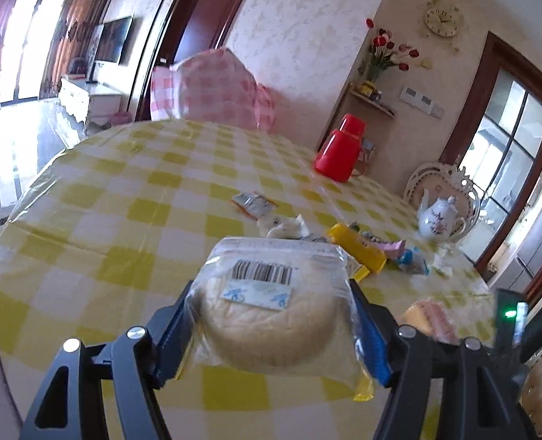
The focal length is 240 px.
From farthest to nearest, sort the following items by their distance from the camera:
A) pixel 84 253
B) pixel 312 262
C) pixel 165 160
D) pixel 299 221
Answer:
pixel 165 160 → pixel 299 221 → pixel 84 253 → pixel 312 262

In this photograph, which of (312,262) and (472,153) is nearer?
(312,262)

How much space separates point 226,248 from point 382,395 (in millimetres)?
238

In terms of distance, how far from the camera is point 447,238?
0.674 meters

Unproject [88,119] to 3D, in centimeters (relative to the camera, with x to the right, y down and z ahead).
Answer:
(-215.4, -119.5, 210.1)

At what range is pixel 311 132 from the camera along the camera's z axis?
140.1 cm

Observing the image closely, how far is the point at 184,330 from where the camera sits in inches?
3.38

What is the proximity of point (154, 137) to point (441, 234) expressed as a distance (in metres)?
0.907

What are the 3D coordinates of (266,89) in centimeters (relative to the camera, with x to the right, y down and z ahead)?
(-2.9, -85.6, 144.0)

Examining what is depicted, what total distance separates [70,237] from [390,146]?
5.604 ft

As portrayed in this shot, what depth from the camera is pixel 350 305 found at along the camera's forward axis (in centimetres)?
9.4

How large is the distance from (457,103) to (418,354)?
181.5 centimetres

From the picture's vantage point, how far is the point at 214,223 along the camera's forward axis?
1.162ft

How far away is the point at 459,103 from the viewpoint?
44.44 inches

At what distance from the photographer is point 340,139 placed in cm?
76.8

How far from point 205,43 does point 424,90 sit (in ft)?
5.915

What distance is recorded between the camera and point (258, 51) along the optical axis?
1388 millimetres

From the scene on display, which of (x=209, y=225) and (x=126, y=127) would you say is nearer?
(x=209, y=225)

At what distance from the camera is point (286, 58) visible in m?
1.313

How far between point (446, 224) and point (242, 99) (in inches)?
46.52

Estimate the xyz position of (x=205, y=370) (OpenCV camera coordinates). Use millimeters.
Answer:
(-55, 126, 170)

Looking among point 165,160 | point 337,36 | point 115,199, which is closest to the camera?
point 115,199

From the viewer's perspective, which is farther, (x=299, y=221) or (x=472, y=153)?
(x=472, y=153)
